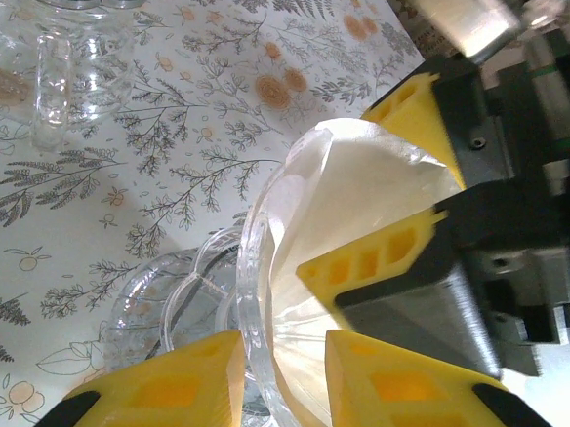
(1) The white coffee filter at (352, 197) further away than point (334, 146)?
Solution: yep
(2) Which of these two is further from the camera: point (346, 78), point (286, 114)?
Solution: That would be point (346, 78).
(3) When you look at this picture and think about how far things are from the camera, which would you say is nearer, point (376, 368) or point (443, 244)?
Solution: Point (376, 368) is in front.
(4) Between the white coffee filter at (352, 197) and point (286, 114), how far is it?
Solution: It's about 10.0 inches.
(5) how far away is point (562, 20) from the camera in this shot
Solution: Maybe 2.9 inches.
